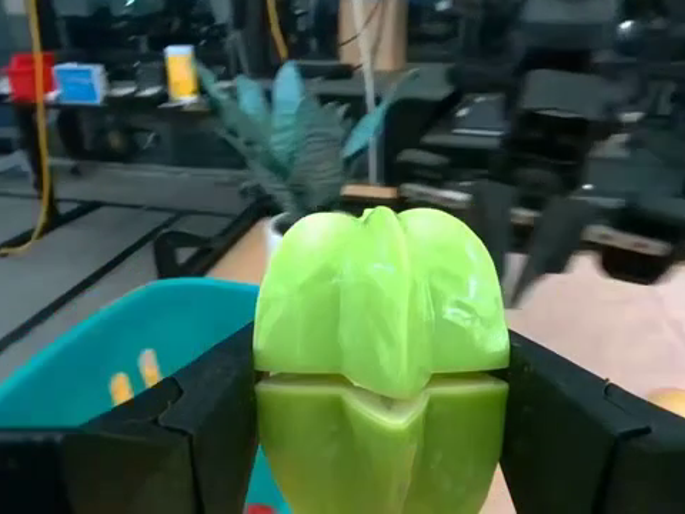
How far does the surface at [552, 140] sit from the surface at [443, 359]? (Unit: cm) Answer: 24.9
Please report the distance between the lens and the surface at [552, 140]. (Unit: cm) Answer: 28.8
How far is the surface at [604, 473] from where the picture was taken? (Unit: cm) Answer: 6.1
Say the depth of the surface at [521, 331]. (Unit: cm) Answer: 43.5
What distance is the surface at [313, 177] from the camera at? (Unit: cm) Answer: 40.1
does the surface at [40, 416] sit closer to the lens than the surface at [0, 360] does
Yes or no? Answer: Yes.
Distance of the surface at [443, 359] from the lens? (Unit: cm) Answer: 8.6
